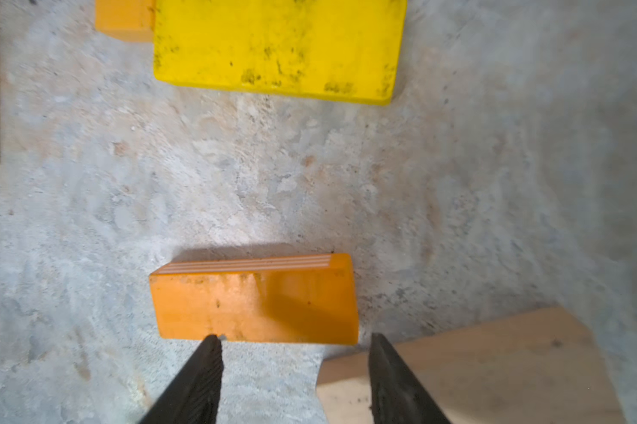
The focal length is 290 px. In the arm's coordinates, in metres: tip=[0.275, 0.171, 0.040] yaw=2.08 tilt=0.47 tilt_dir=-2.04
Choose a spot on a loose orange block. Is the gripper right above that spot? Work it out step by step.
Loose orange block: at (254, 297)
Spot straight below the gripper: (303, 322)
Gap right in the image ≈ -0.020 m
Gap up in the image ≈ 0.007 m
Image right, in the arm's axes = (cos(yaw), sin(yaw)) = (cos(2.08), sin(2.08)) = (-0.487, 0.873)
Image up, in the arm's axes = (-sin(yaw), cos(yaw)) = (-0.873, -0.487)
Move = gap right × image right + gap up × image up = -0.020 × (-0.487, 0.873) + 0.007 × (-0.873, -0.487) = (0.004, -0.021) m
Goal = tip + move = (0.275, 0.171) + (0.004, -0.021) = (0.279, 0.150) m
Length of the move = √(0.004² + (-0.021)²) = 0.021 m
Lined up (within 0.02 m)? 0.021 ≥ 0.02, so no
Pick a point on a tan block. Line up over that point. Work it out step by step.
Tan block: at (470, 368)
Spot straight below the gripper: (303, 322)
Gap right in the image ≈ 0.058 m
Gap up in the image ≈ -0.009 m
Image right, in the arm's axes = (cos(yaw), sin(yaw)) = (cos(2.08), sin(2.08)) = (-0.487, 0.873)
Image up, in the arm's axes = (-sin(yaw), cos(yaw)) = (-0.873, -0.487)
Move = gap right × image right + gap up × image up = 0.058 × (-0.487, 0.873) + (-0.009) × (-0.873, -0.487) = (-0.020, 0.055) m
Goal = tip + move = (0.275, 0.171) + (-0.020, 0.055) = (0.255, 0.226) m
Length of the move = √((-0.020)² + 0.055²) = 0.059 m
Lined up before the move (within 0.02 m)? 0.059 ≥ 0.02, so no
